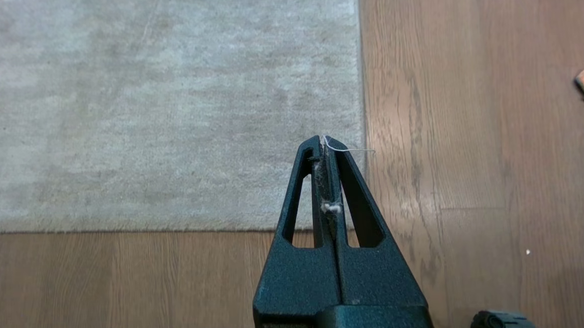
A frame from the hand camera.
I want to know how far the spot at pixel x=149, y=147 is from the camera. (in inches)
It's 26.2 inches away.

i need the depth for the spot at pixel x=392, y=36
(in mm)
It's 711 millimetres away.

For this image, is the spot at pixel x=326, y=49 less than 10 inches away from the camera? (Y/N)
N

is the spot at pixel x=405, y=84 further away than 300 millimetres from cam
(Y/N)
Y

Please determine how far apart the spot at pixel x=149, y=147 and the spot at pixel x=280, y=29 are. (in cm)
Just about 37.3 centimetres.

